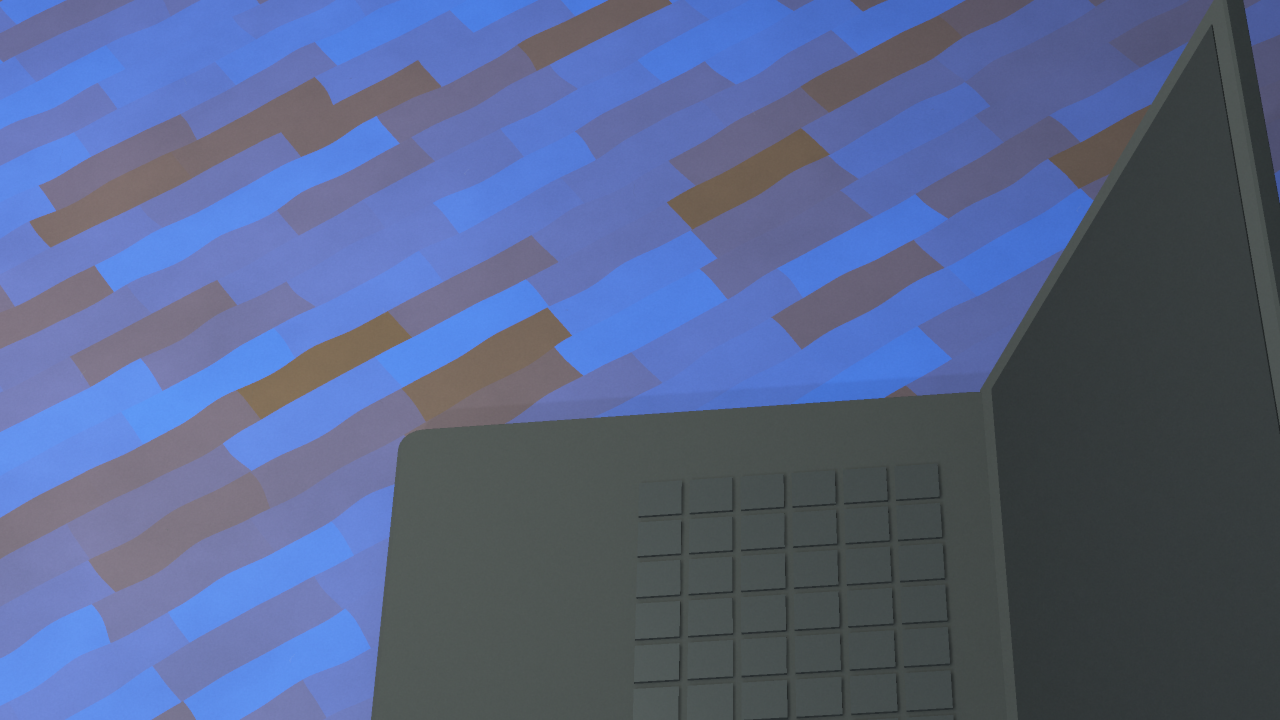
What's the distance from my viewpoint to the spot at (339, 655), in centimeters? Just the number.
109.2
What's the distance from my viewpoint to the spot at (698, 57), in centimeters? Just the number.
129.2
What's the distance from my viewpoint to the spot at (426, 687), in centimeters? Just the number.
106.2
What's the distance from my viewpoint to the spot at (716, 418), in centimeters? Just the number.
113.2
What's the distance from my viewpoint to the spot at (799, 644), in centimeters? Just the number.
105.3
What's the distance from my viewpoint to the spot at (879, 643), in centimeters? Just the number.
104.9
